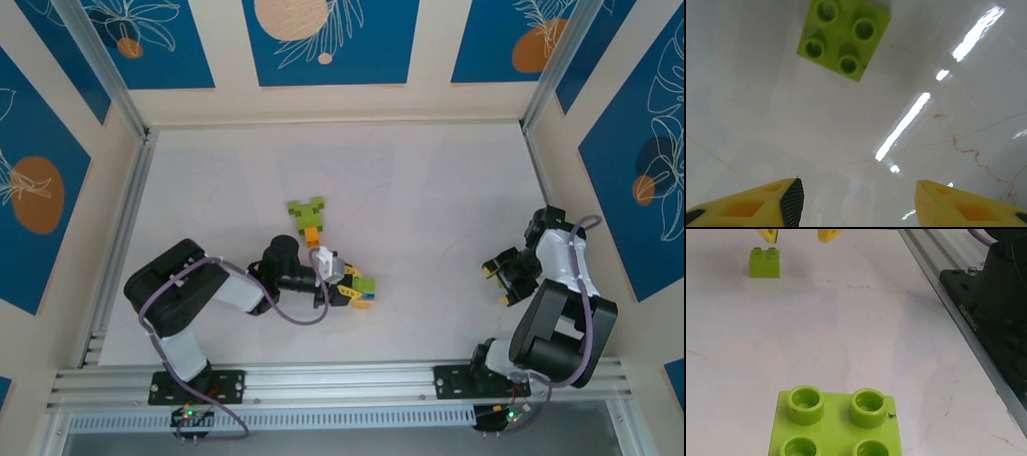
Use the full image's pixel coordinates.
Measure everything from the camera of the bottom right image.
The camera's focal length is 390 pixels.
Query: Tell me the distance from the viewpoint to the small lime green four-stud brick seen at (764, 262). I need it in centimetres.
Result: around 39.9 cm
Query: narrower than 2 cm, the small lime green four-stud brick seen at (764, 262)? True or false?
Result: false
